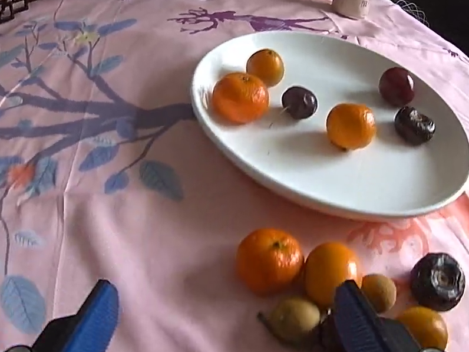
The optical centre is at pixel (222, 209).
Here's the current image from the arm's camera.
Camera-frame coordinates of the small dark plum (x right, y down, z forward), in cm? (6.2, -7.1, 29.1)
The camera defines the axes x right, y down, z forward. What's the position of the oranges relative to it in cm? (1.2, -6.9, 27.2)
